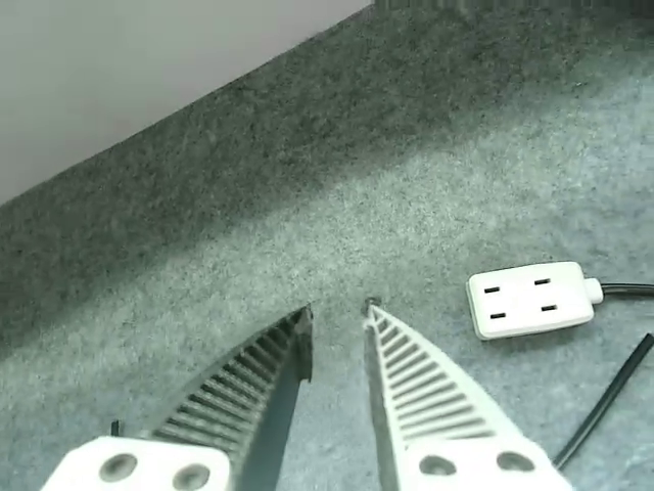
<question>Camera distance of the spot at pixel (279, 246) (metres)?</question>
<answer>Approximately 0.27 metres.</answer>
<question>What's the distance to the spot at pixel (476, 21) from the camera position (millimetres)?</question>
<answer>The camera is 269 millimetres from the spot at pixel (476, 21).</answer>
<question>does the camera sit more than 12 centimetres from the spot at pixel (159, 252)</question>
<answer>Yes.</answer>
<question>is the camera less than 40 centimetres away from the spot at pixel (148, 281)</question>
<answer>Yes.</answer>
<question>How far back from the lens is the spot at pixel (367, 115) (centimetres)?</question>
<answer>Around 28 centimetres.</answer>
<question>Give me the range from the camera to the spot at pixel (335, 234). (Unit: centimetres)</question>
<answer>Somewhere near 26 centimetres.</answer>
